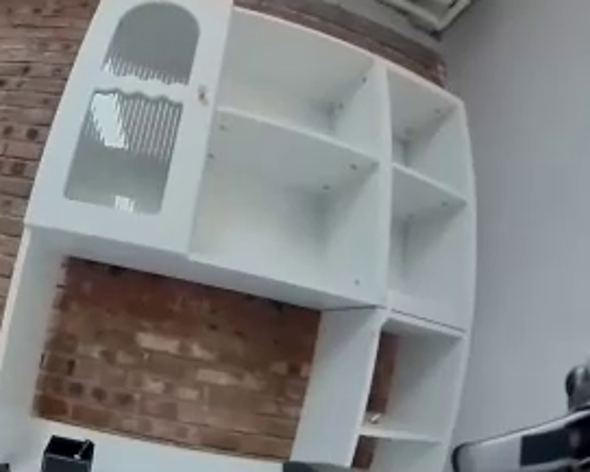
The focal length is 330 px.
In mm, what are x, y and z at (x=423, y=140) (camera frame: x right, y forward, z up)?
(417, 1130, 306)

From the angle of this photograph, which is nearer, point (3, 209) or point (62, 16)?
point (3, 209)

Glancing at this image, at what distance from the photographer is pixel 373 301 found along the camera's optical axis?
2.323 feet

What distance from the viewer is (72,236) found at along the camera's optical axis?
1.634 feet

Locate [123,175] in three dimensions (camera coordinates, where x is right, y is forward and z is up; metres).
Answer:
(-0.298, 0.545, 0.123)

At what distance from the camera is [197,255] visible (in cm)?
57.4

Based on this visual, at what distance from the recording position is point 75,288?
71.6 cm

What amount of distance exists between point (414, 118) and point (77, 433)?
1.304 meters

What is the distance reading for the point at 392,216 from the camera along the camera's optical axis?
107.8 cm

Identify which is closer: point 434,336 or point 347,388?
point 347,388

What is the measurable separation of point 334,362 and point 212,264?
0.399 meters

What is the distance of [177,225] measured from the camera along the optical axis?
552 mm

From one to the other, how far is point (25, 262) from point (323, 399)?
0.726m

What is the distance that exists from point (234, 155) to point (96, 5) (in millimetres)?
853

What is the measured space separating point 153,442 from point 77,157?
0.737m

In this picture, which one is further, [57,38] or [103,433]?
[57,38]

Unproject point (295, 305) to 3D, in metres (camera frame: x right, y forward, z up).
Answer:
(0.005, 0.962, -0.197)

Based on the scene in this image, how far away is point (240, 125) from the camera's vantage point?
71.4 centimetres

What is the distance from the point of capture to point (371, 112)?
2.929ft

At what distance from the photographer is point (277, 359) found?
902 mm

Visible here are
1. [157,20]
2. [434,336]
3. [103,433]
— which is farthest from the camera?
[434,336]

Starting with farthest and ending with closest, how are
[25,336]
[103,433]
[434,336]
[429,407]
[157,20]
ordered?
[434,336] → [429,407] → [157,20] → [103,433] → [25,336]

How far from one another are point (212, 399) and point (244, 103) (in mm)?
846
